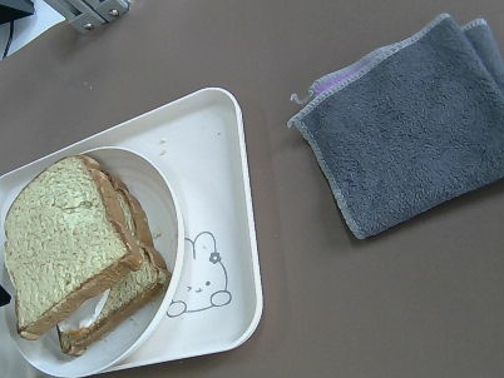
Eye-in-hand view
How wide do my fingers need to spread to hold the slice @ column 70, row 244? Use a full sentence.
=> The real-world width of the slice @ column 70, row 244 is close to 4.4 in.
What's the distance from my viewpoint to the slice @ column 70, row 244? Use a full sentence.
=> Looking through the camera, the slice @ column 70, row 244 is about 18.2 in away.
